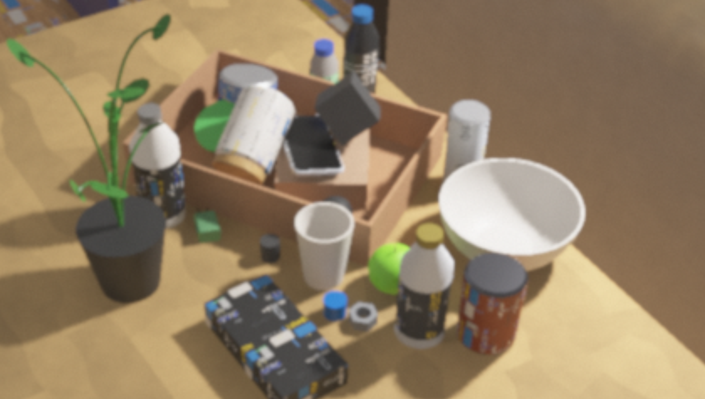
The direct distance between the bowl at pixel <511, 212> and the can at pixel <490, 302> works out to 0.27 m.
From the viewpoint of this photo, the bowl at pixel <511, 212> is 1.48 m away.
Of the can at pixel <490, 302> and the jar at pixel <254, 134>, the one sitting further away is the jar.
